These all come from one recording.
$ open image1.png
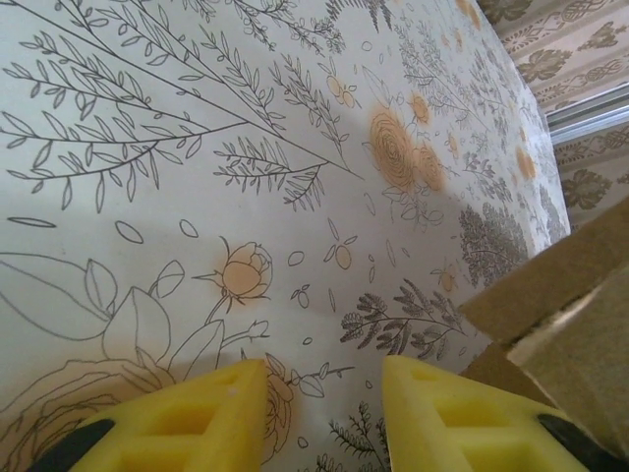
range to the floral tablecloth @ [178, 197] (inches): 4.0
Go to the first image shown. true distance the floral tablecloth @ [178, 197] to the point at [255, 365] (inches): 1.9
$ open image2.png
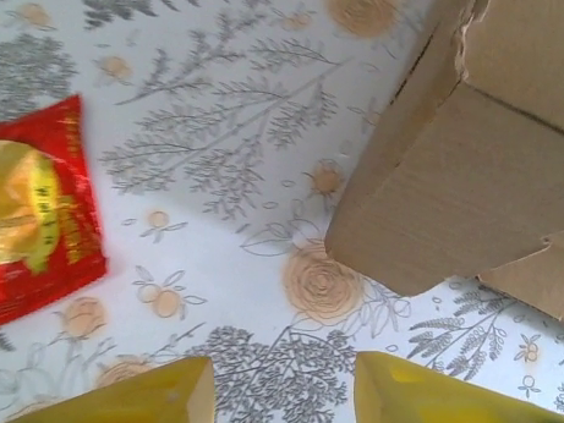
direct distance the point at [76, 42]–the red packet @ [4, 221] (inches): 4.4
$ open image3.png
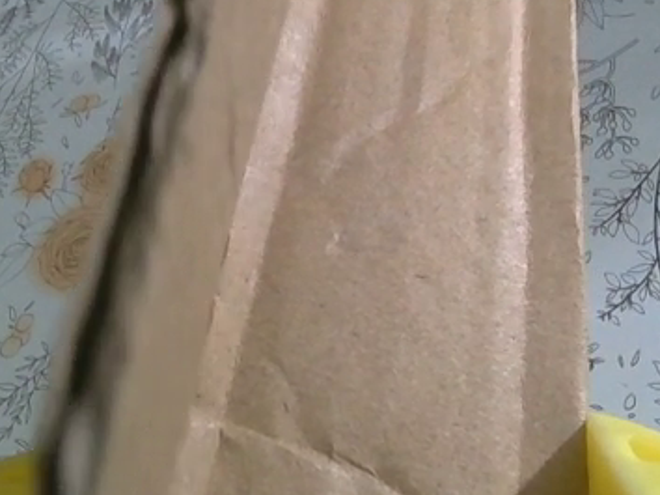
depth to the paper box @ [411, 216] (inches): 3.8
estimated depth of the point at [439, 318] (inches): 3.6
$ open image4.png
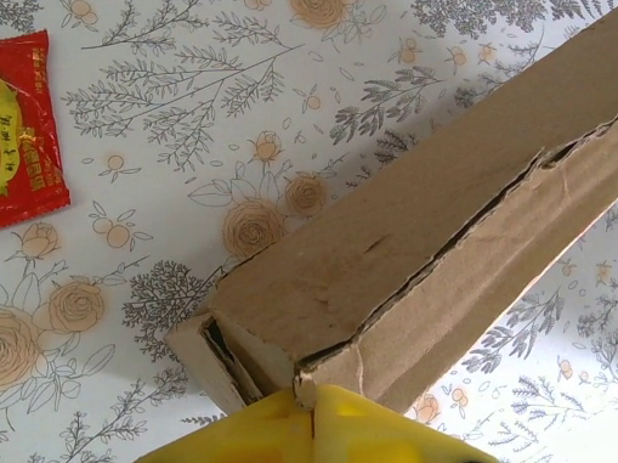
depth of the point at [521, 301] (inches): 13.8
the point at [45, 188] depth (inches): 9.4
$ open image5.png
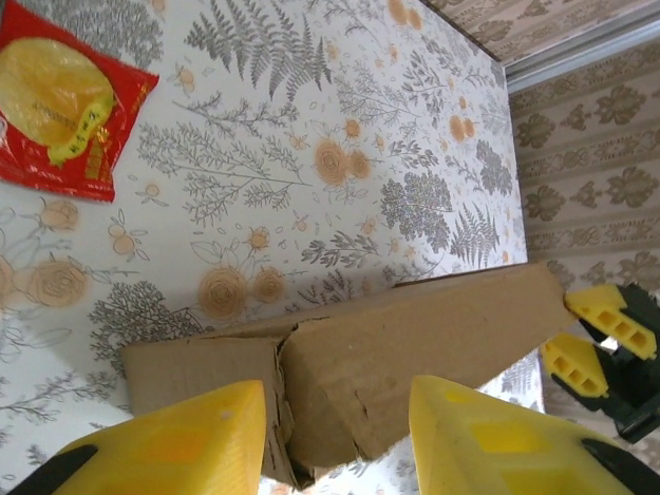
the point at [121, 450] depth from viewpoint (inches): 2.5
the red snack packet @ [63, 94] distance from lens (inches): 9.2
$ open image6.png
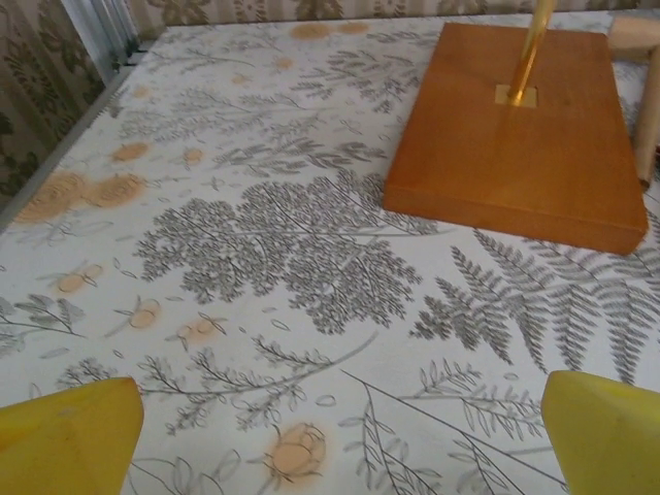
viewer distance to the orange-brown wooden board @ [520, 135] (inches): 8.8
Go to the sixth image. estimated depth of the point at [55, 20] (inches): 14.1
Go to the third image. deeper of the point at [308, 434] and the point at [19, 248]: point at [19, 248]
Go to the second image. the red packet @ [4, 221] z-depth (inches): 8.6
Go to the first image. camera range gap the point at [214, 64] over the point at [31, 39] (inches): 1.5
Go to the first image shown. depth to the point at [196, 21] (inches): 4.7
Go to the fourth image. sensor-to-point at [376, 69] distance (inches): 13.4
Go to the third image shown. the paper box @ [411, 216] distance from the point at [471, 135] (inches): 0.6
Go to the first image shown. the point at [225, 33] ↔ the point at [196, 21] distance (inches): 0.4
